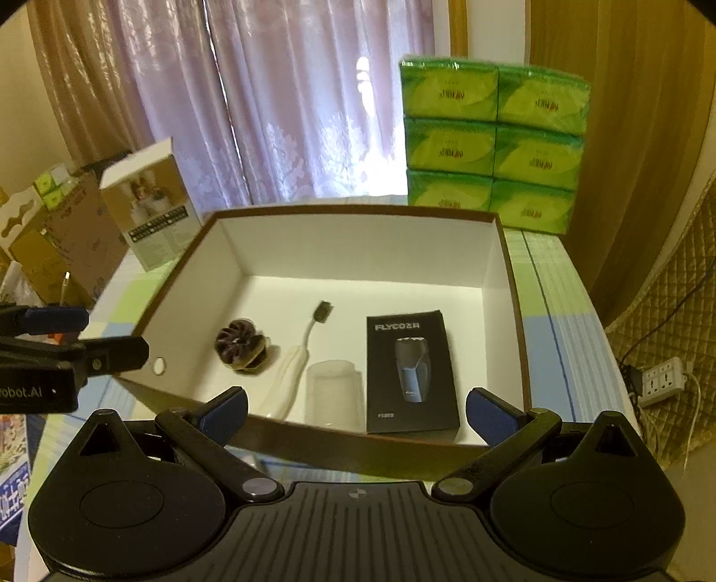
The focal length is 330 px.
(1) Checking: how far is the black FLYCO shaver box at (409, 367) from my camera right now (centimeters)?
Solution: I'd say 30.1 cm.
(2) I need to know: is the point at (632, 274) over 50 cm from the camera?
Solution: Yes
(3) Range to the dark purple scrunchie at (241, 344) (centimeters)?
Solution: Around 35.4 cm.
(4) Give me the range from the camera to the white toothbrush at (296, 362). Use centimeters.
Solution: It's about 36.9 cm away.
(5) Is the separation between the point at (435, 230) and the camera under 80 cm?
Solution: Yes
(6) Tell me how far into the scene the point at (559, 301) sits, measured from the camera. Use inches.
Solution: Its depth is about 15.1 in.
